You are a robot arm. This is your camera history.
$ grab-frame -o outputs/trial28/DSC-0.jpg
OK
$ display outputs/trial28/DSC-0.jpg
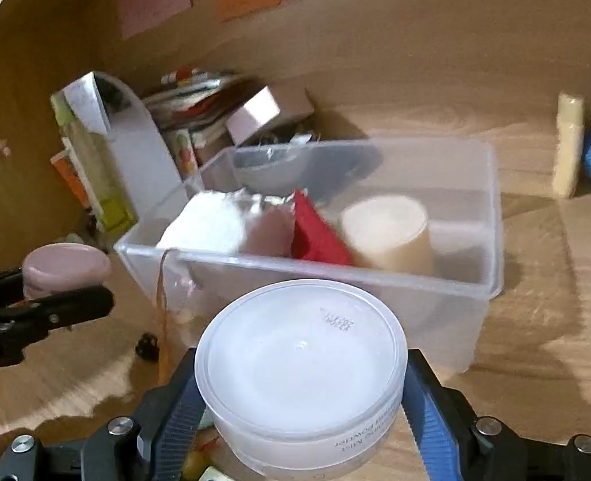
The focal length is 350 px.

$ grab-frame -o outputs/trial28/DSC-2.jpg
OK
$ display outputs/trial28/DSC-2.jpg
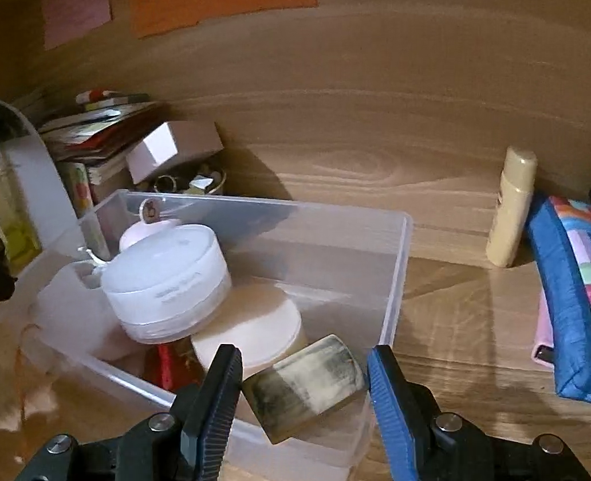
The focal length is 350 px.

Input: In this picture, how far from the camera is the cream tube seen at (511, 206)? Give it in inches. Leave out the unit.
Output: 9.3
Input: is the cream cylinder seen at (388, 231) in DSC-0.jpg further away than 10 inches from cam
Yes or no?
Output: No
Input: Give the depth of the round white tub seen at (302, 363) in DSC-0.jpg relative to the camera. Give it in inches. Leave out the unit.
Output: 3.8
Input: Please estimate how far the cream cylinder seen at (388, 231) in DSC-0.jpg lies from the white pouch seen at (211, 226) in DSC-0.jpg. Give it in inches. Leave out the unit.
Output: 4.4
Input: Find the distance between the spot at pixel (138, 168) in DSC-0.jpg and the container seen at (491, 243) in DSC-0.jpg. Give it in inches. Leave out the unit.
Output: 15.6
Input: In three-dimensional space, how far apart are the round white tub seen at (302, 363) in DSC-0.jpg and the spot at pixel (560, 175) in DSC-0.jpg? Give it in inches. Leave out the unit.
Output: 12.7
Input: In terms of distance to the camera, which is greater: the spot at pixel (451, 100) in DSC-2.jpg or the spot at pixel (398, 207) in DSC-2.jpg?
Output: spot at pixel (398, 207) in DSC-2.jpg
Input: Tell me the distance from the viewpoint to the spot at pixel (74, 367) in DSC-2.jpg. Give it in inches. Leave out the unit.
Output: 6.8
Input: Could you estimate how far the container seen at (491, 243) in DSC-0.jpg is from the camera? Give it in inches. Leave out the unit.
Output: 6.3
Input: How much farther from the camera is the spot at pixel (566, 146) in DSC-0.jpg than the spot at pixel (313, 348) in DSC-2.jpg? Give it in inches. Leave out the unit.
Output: 5.0
